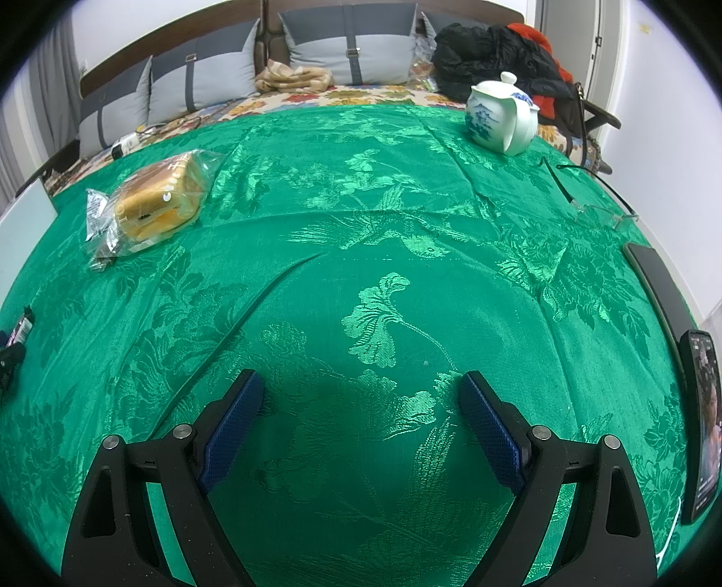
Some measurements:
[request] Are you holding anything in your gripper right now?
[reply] No, nothing.
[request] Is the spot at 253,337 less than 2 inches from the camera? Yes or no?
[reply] No
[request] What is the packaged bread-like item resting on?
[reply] It is resting on the green patterned cloth.
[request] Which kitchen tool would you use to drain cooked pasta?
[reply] A colander
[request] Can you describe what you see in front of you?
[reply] I see a surface covered in shiny green floral cloth with a porcelain pot, a wrapped bread-like item, glasses and a phone on it, and grey cushions behind.
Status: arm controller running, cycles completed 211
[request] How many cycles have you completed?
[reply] 211 cycles
